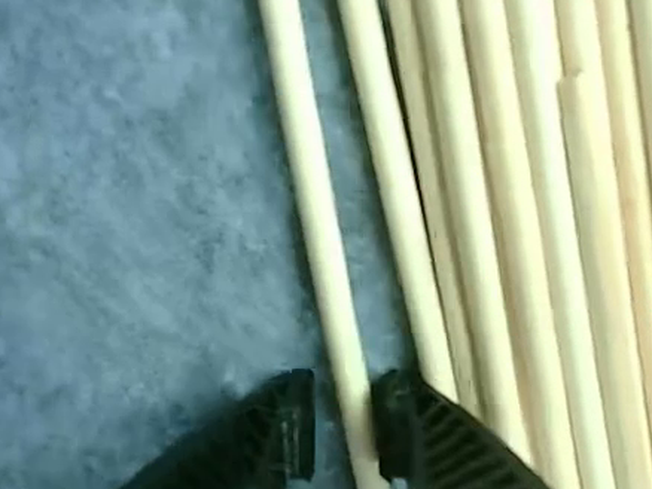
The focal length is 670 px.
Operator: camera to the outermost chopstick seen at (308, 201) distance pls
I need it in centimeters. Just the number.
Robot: 10.8
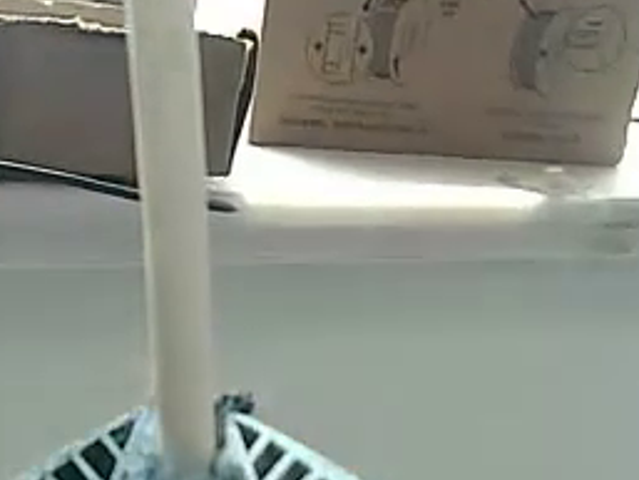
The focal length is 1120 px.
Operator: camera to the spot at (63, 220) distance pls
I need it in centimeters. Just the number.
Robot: 36.3
